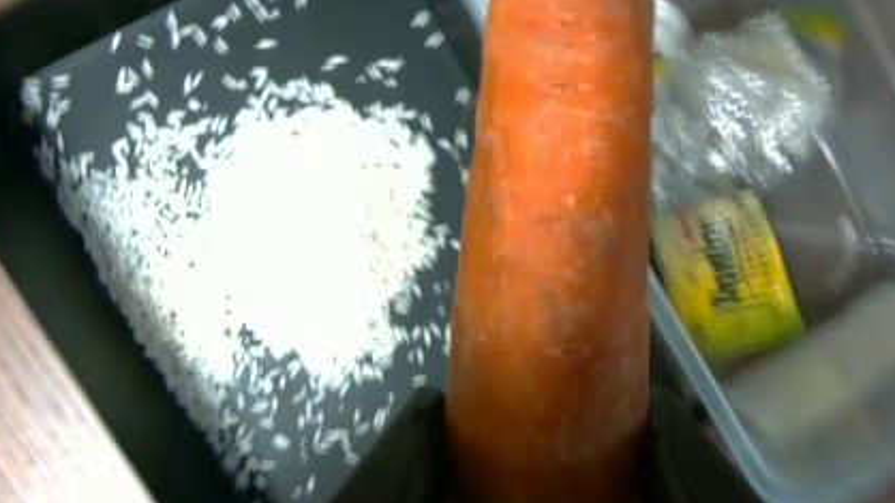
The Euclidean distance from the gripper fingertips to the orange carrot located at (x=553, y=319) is 25 millimeters.
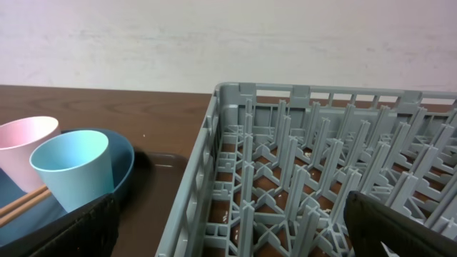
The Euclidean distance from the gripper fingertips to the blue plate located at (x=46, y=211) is 298 millimeters.
